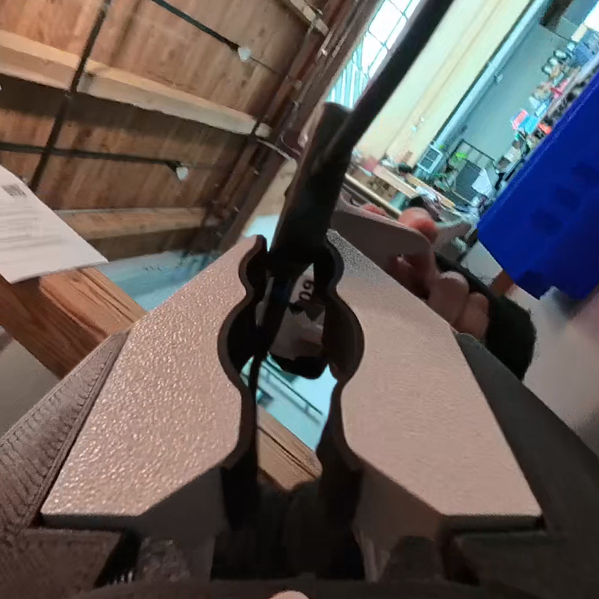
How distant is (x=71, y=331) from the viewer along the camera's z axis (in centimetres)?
101.7

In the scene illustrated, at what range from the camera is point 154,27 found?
3.549 m

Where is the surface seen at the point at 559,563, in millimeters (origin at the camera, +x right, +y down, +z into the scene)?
(31, 31, 60)

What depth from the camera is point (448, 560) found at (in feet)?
0.212

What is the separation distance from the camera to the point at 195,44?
4.005 metres

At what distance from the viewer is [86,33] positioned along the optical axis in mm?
3103

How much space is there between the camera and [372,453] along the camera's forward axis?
0.072 metres

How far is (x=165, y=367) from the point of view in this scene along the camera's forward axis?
8.6 cm

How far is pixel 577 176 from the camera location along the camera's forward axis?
39.8 cm

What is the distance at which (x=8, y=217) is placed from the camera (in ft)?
3.743

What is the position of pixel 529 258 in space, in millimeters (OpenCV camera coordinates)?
(195, -37, 423)
